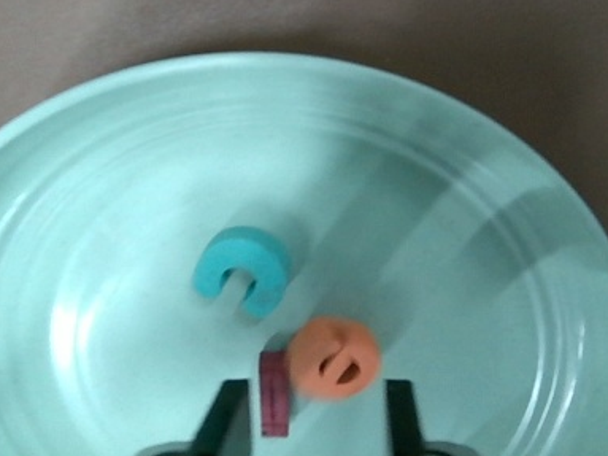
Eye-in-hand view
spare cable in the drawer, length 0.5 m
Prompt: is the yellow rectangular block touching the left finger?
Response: The block's dark red, not yellow.

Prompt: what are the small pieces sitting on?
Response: They're sitting on a light green plate.

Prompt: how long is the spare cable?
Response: The spare cable is 0.5 m long.

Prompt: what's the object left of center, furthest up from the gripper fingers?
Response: It's a teal-blue C-shaped piece.

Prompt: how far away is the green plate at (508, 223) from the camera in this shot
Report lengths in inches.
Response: Looks like 6.0 inches.

